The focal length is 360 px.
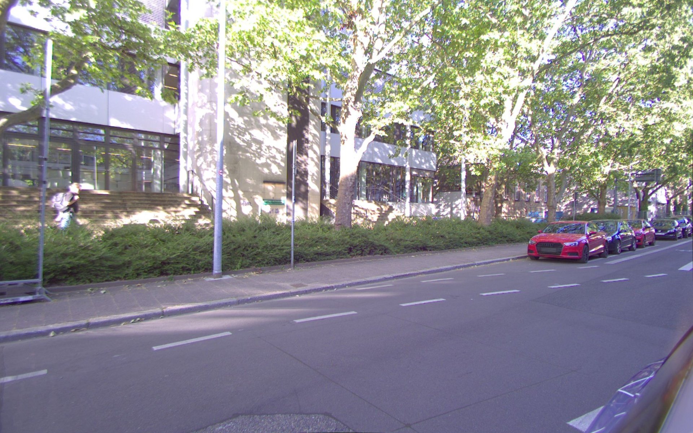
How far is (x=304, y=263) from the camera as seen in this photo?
9.65 m

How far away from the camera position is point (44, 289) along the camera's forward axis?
6.12 meters

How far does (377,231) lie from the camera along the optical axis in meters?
13.7

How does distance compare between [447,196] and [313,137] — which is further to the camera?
[447,196]

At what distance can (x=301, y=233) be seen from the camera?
10.7 meters

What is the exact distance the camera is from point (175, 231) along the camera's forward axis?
9.13m

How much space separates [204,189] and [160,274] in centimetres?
957

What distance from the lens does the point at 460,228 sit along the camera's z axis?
15.8m

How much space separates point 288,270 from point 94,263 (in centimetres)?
403

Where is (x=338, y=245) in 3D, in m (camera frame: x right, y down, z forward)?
(-0.11, 0.94, 10.65)

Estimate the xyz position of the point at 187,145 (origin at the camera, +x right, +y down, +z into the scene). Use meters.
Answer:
(-7.05, -2.91, 16.32)

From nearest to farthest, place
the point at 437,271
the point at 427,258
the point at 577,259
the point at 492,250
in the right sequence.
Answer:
the point at 437,271 < the point at 427,258 < the point at 577,259 < the point at 492,250

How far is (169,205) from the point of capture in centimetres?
1475

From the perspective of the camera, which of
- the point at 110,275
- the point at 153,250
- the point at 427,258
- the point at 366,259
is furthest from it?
the point at 427,258

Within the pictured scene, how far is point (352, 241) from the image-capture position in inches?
427

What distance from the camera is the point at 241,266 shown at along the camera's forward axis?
8.65 m

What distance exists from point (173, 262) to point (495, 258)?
10088 mm

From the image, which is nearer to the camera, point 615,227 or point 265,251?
point 265,251

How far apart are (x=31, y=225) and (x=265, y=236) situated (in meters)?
5.04

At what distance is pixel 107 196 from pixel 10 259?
8.88 metres

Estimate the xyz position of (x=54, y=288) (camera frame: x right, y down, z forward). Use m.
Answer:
(-5.05, 1.29, 6.30)

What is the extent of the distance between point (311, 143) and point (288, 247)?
35.9 ft
